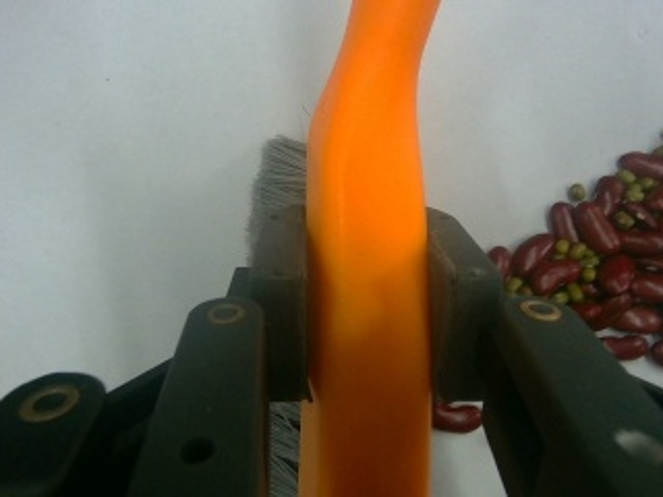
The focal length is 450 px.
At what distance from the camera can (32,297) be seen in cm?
14.8

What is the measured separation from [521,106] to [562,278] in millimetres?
57

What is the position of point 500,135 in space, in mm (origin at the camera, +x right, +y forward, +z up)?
(54, 146, 36)

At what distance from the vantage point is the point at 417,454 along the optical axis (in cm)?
8.3

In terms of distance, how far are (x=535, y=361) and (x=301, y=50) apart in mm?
131

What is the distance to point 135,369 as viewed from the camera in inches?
5.58

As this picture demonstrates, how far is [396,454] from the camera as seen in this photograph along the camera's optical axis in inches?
3.18

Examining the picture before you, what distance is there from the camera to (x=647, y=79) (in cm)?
14.5

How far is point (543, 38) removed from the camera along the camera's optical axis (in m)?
0.15

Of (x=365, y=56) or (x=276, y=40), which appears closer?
(x=365, y=56)

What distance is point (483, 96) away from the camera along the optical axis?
0.486 ft

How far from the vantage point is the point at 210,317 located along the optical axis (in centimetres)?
7.2

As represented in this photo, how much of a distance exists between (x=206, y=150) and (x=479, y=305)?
0.11 m

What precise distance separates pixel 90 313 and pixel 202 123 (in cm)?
7.4

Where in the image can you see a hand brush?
(371,156)

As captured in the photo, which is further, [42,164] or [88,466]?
[42,164]

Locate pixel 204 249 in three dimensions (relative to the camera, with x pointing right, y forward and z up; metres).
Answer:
(-0.042, 0.147, 0.000)

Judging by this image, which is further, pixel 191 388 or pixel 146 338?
pixel 146 338
